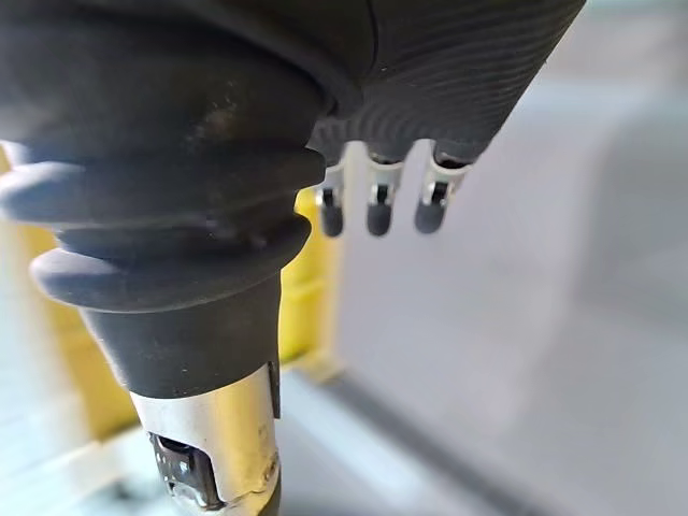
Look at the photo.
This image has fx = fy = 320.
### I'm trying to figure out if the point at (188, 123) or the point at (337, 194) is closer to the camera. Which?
The point at (188, 123).

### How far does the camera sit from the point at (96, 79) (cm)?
Roughly 3.9 cm.

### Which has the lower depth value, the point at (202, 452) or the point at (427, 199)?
The point at (202, 452).

